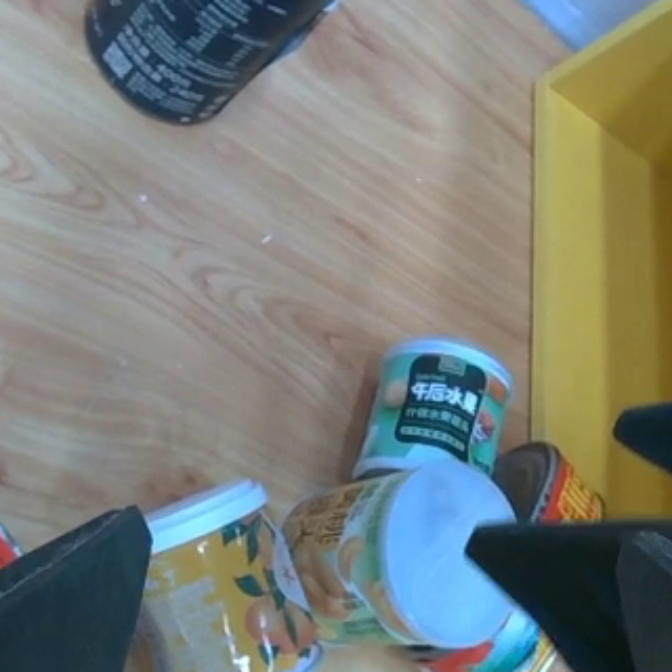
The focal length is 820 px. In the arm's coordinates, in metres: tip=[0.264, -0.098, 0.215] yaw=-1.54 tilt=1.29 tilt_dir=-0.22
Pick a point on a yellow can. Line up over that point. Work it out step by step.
Yellow can: at (229, 628)
Going straight down, the gripper lands at: (18, 622)
Error right in the picture ≈ 0.052 m
Error up in the picture ≈ -0.002 m
Picture right, in the arm's axes = (cos(yaw), sin(yaw)) = (cos(-1.54), sin(-1.54)) = (0.031, -1.000)
Picture up, in the arm's axes = (-sin(yaw), cos(yaw)) = (1.000, 0.031)
Move = error right × picture right + error up × picture up = 0.052 × (0.031, -1.000) + (-0.002) × (1.000, 0.031) = (0.000, -0.052) m
New position = tip + move = (0.264, -0.098) + (0.000, -0.052) = (0.264, -0.150) m
Length of the move = √(0.000² + (-0.052)²) = 0.052 m
Lined up before the move (within 0.02 m)? 0.052 ≥ 0.02, so no
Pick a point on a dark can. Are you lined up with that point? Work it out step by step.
Dark can: at (196, 9)
Going straight down, the gripper lands at: (18, 622)
Error right in the picture ≈ 0.004 m
Error up in the picture ≈ 0.227 m
Picture right, in the arm's axes = (cos(yaw), sin(yaw)) = (cos(-1.54), sin(-1.54)) = (0.031, -1.000)
Picture up, in the arm's axes = (-sin(yaw), cos(yaw)) = (1.000, 0.031)
Move = error right × picture right + error up × picture up = 0.004 × (0.031, -1.000) + 0.227 × (1.000, 0.031) = (0.227, 0.003) m
New position = tip + move = (0.264, -0.098) + (0.227, 0.003) = (0.491, -0.095) m
Length of the move = √(0.227² + 0.003²) = 0.227 m
Lined up (within 0.02 m)? 0.227 ≥ 0.02, so no
